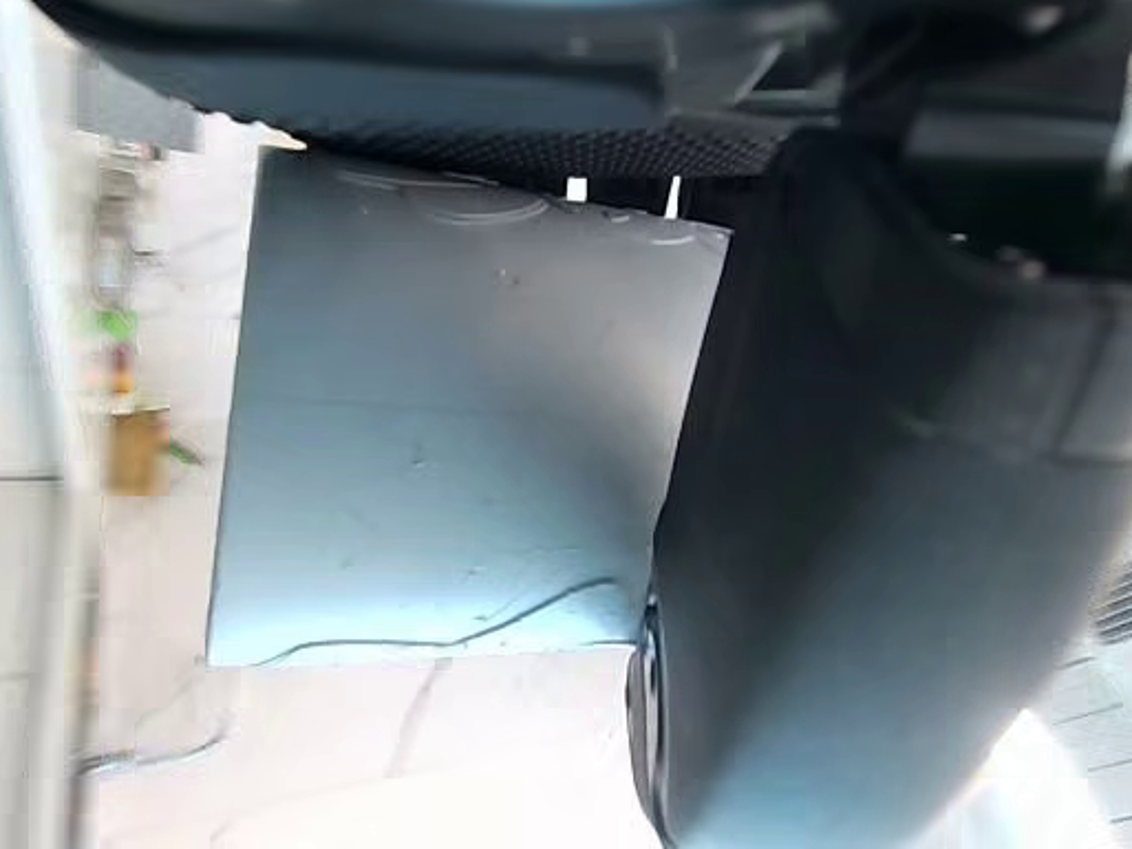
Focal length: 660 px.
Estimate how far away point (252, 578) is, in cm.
7.5
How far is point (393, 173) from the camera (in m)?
0.09
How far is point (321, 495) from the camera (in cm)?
7.7
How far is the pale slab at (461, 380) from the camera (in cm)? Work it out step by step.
Actual span ~ 5.8 cm
Edges: (415, 645), (496, 185)
Span in the image = sqrt((496 - 415)**2 + (645 - 185)**2) = 467 px
Distance from the camera = focal length * actual span / span in the image = 660 * 5.8 / 467 = 8.2 cm
